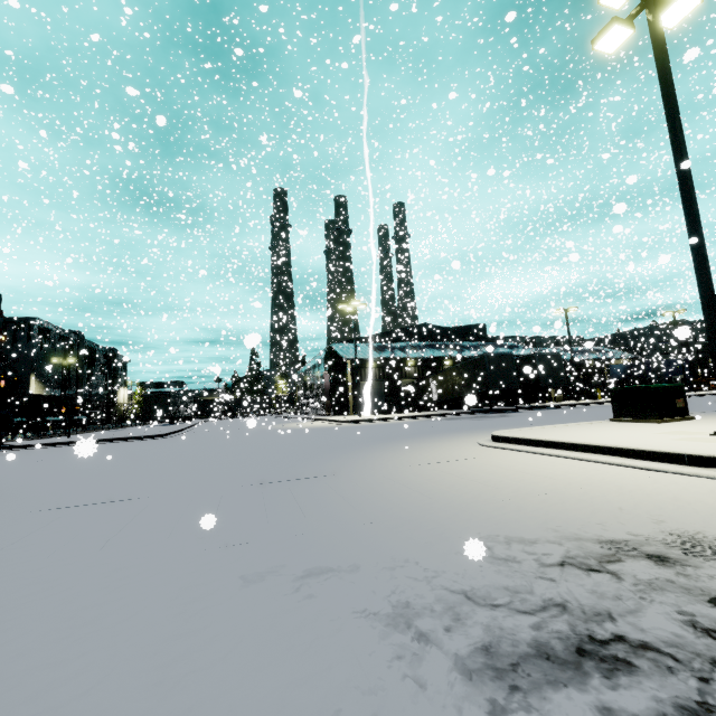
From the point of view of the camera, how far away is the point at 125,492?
21.0 ft

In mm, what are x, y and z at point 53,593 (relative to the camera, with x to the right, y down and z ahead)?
(-2352, 1817, 2762)

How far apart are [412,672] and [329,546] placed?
1723 millimetres

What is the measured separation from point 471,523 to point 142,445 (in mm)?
17798

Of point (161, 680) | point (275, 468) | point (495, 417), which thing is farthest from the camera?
point (495, 417)

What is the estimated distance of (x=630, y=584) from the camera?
94.3 inches

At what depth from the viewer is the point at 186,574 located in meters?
2.95

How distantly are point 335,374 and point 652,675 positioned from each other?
37909 mm

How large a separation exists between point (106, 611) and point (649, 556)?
398 centimetres

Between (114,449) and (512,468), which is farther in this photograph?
(114,449)

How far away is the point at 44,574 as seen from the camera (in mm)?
3119

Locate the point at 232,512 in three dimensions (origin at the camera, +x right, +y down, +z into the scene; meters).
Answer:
(-1.65, 2.04, 4.70)

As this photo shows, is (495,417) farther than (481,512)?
Yes

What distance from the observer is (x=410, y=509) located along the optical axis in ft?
14.1

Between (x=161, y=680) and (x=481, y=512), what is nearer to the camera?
(x=161, y=680)

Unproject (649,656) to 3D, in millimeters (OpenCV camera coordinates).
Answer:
(1420, 1453, 1744)

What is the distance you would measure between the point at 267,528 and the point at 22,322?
63826 millimetres

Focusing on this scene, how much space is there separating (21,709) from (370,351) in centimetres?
3559

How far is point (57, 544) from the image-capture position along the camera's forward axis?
3.89 meters

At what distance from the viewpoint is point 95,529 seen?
4316 millimetres

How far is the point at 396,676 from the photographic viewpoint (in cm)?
172

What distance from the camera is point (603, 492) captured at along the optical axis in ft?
15.0

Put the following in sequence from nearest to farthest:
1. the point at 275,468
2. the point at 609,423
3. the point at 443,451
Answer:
the point at 275,468 → the point at 443,451 → the point at 609,423
